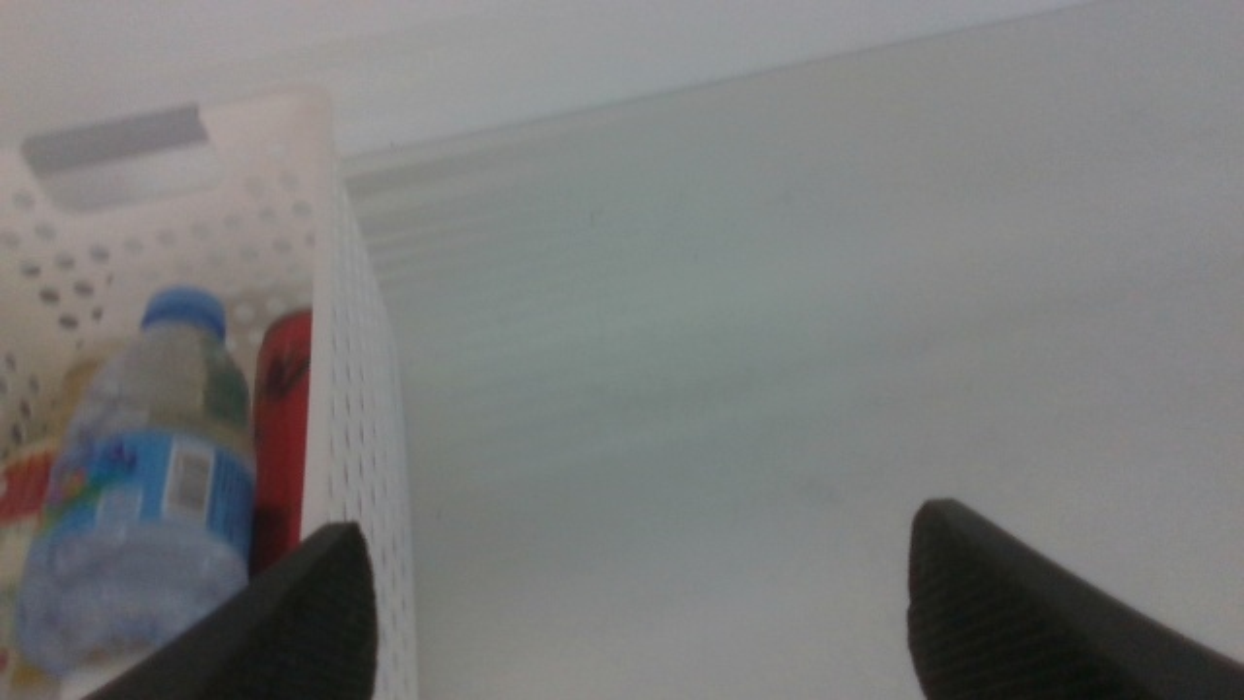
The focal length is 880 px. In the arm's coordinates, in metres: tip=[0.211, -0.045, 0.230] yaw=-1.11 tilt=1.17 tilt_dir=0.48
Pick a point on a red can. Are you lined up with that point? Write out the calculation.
Red can: at (286, 428)
Spot straight below the gripper: below the picture
Gap right in the picture ≈ -0.148 m
Gap up in the picture ≈ 0.170 m
Picture right, in the arm's axes = (cos(yaw), sin(yaw)) = (cos(-1.11), sin(-1.11)) = (0.445, -0.896)
Picture up, in the arm's axes = (-sin(yaw), cos(yaw)) = (0.896, 0.445)
Move = gap right × picture right + gap up × picture up = -0.148 × (0.445, -0.896) + 0.170 × (0.896, 0.445) = (0.086, 0.208) m
Target = tip + move = (0.211, -0.045) + (0.086, 0.208) = (0.297, 0.163) m
Distance to move = √(0.086² + 0.208²) = 0.225 m
Lined up (within 0.02 m)? 0.225 ≥ 0.02, so no
